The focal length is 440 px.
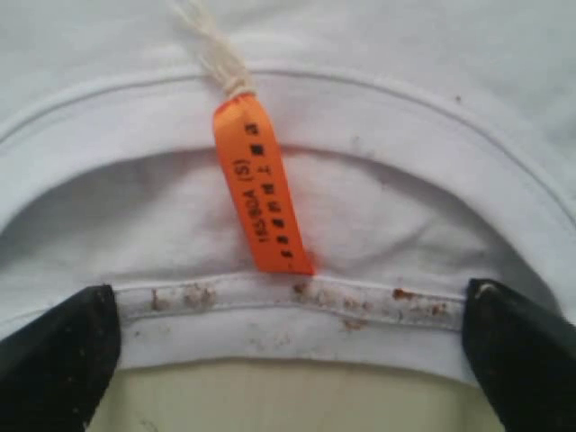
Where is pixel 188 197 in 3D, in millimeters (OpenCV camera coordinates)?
(-26, 0, 119)

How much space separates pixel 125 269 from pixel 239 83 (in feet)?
0.190

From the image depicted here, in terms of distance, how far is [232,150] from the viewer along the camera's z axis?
103mm

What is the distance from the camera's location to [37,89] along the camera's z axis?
4.37 inches

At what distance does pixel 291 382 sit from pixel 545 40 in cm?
11.6

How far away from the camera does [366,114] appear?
4.44 inches

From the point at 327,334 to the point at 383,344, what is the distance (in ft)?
0.056

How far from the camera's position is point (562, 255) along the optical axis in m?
0.117

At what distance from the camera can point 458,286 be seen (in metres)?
0.124

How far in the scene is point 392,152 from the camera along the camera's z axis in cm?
11.3

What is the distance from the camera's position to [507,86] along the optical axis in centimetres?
11.6

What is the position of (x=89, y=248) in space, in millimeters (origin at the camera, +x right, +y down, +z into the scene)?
(-53, 14, 120)

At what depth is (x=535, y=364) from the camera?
9.0 cm

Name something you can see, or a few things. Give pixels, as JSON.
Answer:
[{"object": "small orange neck tag", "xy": [262, 189]}]

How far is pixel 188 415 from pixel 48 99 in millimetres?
95
